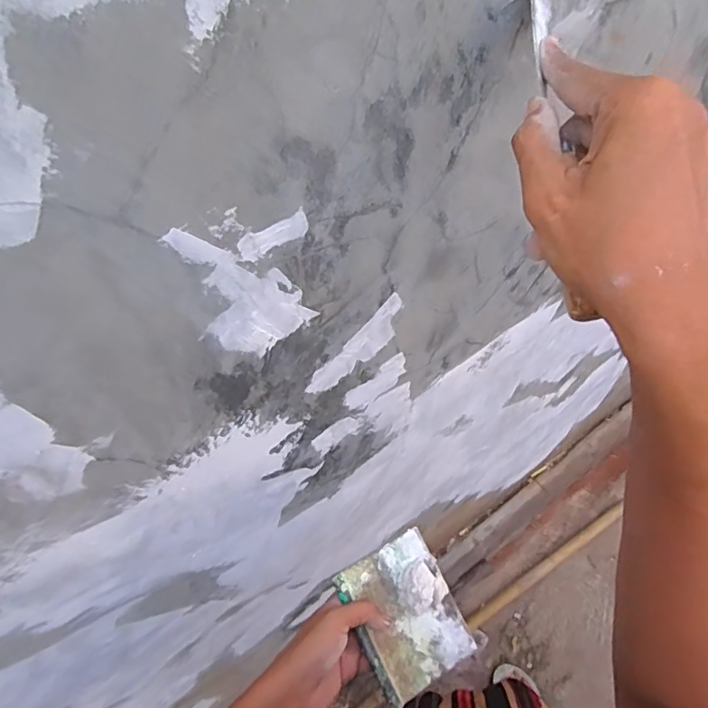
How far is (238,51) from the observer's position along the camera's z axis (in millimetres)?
202

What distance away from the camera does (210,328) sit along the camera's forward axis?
0.30 m

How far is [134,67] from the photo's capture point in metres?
0.19

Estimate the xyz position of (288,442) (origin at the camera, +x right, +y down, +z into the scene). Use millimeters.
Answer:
(-53, 73, 454)

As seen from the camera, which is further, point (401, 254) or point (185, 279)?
point (401, 254)

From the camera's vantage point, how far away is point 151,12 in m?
0.18

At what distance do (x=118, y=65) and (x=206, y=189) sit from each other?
61 mm

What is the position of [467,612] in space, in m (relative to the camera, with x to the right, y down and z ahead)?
(0.287, 0.649, 1.340)

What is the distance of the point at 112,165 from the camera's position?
0.21 metres

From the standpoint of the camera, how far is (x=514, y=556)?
1366 millimetres

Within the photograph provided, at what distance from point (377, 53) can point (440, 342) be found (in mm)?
292

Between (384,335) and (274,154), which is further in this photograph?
(384,335)

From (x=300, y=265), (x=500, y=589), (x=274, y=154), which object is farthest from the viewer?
(x=500, y=589)

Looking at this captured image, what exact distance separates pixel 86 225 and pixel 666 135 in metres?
0.22

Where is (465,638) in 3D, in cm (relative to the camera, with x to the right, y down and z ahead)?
(10.1, 25.5, 47.7)

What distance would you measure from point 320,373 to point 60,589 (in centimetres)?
24.3

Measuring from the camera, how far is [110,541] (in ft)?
1.32

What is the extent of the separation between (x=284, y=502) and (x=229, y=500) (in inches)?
3.54

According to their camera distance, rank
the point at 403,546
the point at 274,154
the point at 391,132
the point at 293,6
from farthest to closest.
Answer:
the point at 403,546, the point at 391,132, the point at 274,154, the point at 293,6

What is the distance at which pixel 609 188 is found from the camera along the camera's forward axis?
0.622ft

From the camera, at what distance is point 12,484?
30.0cm

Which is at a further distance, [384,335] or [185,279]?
[384,335]

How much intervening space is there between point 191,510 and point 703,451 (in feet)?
1.21
